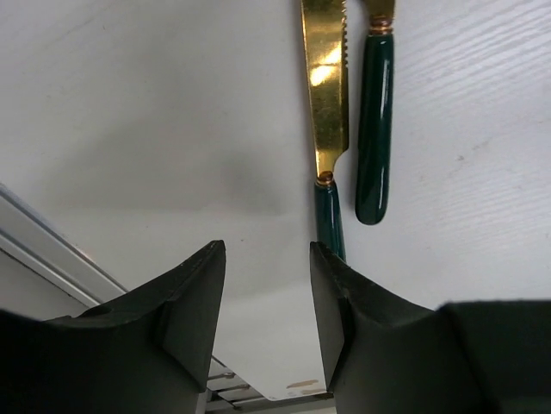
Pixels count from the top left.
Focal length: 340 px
- the spot at (434,158) camera depth (millimeters): 143
- depth at the spot at (200,56) (millimeters): 119
- more distant: the spot at (509,288) or the spot at (522,79): spot at (509,288)
- distance camera to the spot at (237,103) (millimeters): 130
- est. distance the spot at (522,79) to the spot at (434,158) (millimeters): 40
- the spot at (386,313) depth (millimeters): 70
- point-to-point distance the spot at (509,288)–the spot at (237,103) (millimeters): 190
